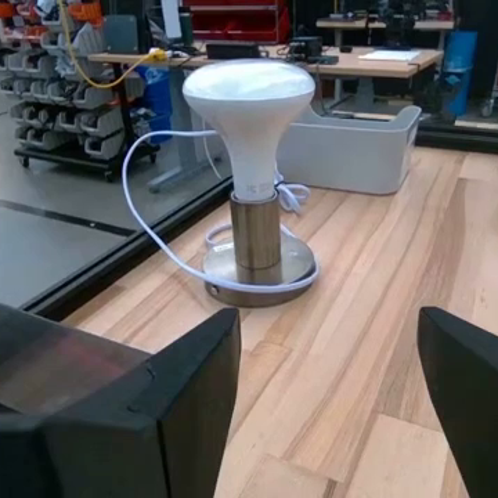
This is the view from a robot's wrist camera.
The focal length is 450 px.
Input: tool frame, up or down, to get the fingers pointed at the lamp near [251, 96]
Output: Up.
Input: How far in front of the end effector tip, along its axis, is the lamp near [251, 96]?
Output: 21.3 cm.
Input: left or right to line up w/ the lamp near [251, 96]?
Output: Left.
